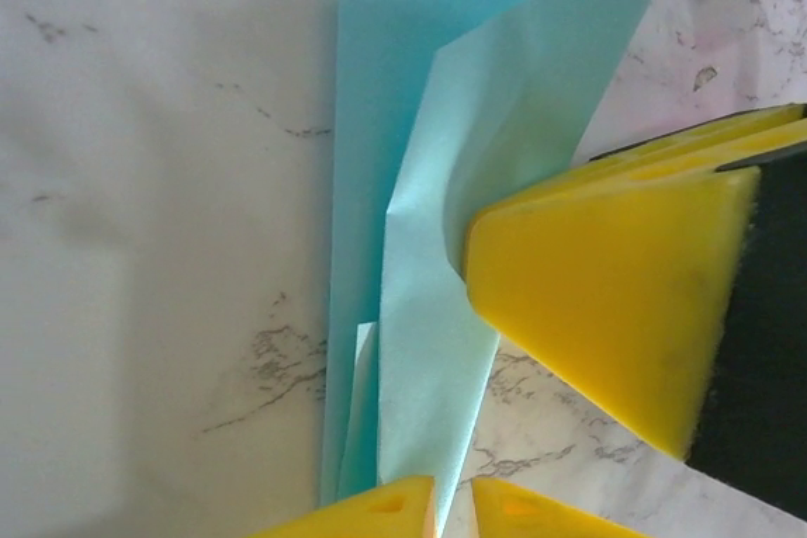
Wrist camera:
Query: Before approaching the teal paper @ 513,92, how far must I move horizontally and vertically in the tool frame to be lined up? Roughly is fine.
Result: It's 1 centimeter to the right and 6 centimeters up.
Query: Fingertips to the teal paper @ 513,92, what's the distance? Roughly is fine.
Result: Around 8 centimeters to the teal paper @ 513,92.
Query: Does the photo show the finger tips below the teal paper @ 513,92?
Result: Yes.
